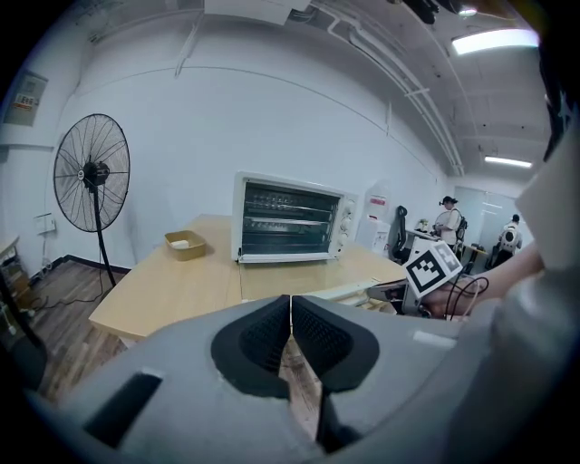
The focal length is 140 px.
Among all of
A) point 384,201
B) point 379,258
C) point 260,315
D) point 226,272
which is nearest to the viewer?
point 260,315

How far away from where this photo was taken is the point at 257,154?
1.092 m

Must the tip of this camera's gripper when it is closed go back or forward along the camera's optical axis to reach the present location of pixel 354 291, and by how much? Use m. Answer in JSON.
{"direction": "forward", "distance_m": 0.175}

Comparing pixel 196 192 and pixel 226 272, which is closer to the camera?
pixel 226 272

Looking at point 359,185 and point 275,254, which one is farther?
point 359,185

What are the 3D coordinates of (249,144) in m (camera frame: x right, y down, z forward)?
(-0.345, -0.737, 1.045)

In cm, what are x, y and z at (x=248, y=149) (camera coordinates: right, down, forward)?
(-35.2, -68.8, 105.5)

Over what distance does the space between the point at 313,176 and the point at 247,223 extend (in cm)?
111.9

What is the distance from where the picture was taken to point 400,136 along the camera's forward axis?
5.220 feet

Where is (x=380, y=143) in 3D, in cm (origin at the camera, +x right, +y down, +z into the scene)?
(124.9, -119.3, 150.2)

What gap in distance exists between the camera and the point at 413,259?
0.183 meters

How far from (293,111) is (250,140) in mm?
520

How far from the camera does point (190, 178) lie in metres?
0.954

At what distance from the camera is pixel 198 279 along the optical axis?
0.978ft

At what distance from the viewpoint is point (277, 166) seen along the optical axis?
46.36 inches

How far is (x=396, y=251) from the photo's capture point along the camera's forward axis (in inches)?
76.31

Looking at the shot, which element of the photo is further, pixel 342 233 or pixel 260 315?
pixel 342 233

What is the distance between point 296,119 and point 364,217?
1413mm

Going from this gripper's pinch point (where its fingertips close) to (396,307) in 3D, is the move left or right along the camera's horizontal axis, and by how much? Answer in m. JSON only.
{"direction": "right", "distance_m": 0.218}

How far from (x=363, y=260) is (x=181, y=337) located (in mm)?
663

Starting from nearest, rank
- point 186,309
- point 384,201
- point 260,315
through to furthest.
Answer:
point 260,315 → point 186,309 → point 384,201

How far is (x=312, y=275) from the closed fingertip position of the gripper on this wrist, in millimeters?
317

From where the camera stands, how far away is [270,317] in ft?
0.260

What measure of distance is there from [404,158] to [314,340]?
9.215 feet

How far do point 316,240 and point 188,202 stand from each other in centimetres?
111.5

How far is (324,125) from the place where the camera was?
1212 mm

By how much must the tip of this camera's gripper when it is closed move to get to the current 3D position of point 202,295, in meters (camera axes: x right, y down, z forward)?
(-0.198, 0.092, 0.142)
